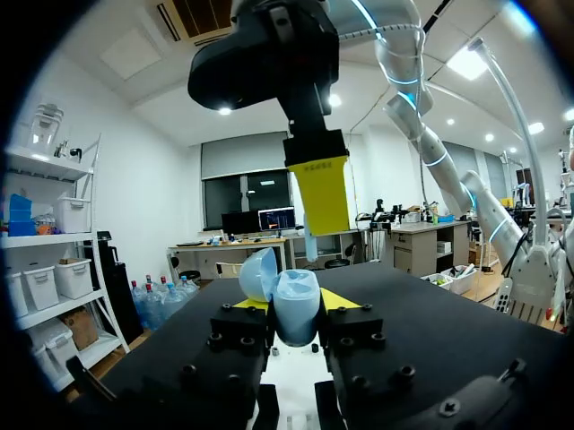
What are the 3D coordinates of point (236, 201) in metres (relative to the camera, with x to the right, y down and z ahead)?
(-1.002, -0.297, 3.066)

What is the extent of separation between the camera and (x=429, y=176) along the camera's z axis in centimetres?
290.2

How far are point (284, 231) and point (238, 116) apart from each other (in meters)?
1.807

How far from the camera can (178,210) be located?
256.0cm

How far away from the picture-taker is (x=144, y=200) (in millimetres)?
1790

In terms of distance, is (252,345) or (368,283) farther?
(368,283)

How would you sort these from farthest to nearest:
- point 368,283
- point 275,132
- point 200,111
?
point 275,132 → point 200,111 → point 368,283

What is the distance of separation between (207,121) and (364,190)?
268.6 cm

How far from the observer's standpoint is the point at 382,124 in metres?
2.702

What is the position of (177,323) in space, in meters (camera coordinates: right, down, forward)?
(-0.266, 0.235, 0.312)

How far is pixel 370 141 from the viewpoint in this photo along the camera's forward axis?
9.356 ft

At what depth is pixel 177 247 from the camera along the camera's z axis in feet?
7.038

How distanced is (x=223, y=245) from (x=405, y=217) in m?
2.515

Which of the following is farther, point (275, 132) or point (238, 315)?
point (275, 132)

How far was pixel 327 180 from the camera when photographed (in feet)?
0.266

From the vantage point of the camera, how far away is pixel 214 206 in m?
3.048

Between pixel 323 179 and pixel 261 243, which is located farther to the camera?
pixel 261 243

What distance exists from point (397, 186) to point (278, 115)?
2.227 metres

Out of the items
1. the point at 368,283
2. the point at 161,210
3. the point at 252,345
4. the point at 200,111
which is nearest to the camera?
the point at 252,345

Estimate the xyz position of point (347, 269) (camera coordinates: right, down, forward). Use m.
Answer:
(0.196, 0.192, 0.681)

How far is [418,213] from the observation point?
234.4 cm

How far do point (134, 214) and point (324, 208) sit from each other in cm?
239.2

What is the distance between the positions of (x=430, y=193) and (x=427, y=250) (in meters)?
1.989
